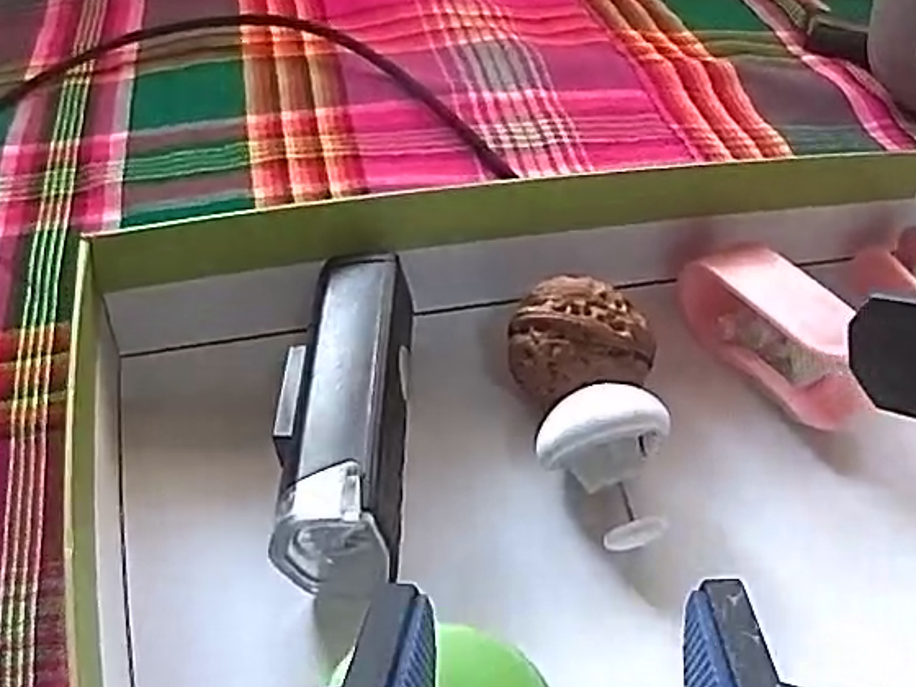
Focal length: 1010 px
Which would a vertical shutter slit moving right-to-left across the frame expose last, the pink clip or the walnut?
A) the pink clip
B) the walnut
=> B
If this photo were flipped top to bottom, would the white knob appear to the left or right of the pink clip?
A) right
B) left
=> B
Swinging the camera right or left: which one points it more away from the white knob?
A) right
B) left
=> B
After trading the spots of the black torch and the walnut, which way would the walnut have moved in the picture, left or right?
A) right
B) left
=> B
